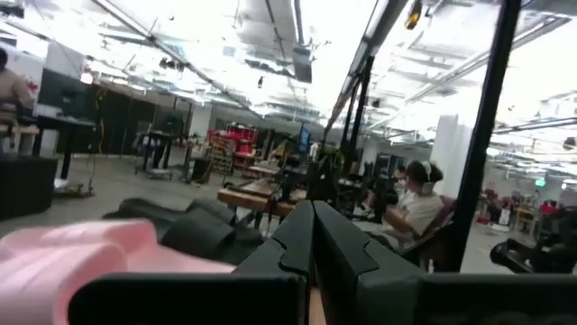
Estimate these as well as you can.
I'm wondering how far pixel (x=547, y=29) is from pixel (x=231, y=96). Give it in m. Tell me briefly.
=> Looks like 4.60 m.
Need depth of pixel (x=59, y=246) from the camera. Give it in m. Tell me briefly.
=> Close to 0.27 m.
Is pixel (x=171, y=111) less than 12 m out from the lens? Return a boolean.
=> true
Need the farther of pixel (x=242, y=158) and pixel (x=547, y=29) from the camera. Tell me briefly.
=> Pixel (x=242, y=158) is the farther one.
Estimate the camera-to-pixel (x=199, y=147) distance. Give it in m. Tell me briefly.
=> Estimated at 5.71 m.
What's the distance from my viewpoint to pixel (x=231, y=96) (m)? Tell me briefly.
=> Around 5.53 m.
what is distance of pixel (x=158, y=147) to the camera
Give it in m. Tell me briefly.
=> It's 5.76 m away.
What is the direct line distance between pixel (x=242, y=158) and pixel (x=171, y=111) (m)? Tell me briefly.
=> Looks like 1.63 m.
